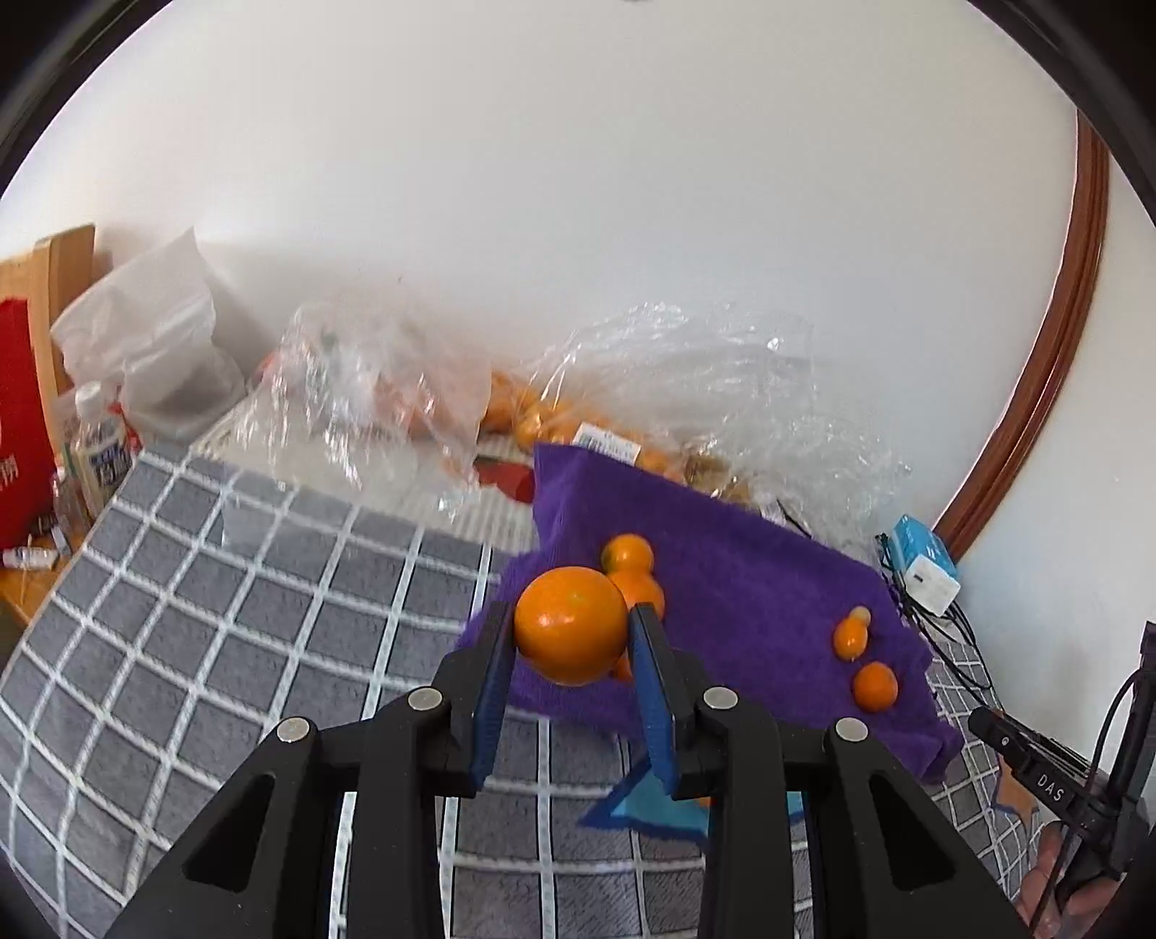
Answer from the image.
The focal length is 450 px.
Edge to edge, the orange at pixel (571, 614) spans 2.8cm.
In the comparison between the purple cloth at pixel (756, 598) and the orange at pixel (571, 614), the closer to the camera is the orange.
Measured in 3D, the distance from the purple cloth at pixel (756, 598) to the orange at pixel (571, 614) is 27.6cm.
